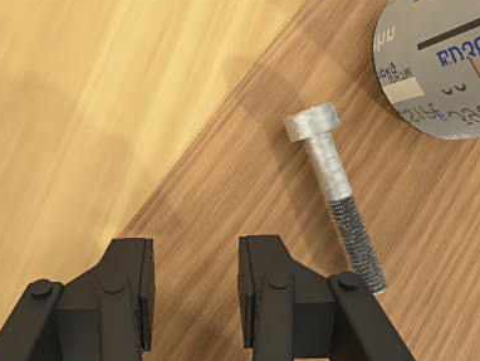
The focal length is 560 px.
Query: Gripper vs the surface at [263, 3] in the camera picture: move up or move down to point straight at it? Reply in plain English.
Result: Up, as the camera sees it.
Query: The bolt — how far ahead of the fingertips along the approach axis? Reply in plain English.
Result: Something like 0.021 m.
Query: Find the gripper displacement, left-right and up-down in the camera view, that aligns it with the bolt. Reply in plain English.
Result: Go 0.040 m to the right and 0.007 m up.
